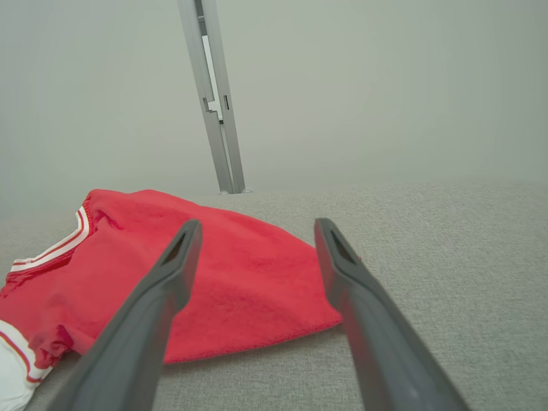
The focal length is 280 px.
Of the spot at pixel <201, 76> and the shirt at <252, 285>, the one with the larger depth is the spot at pixel <201, 76>.
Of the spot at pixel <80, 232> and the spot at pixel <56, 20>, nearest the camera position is the spot at pixel <80, 232>.
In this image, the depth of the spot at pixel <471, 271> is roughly 28.0 centimetres.
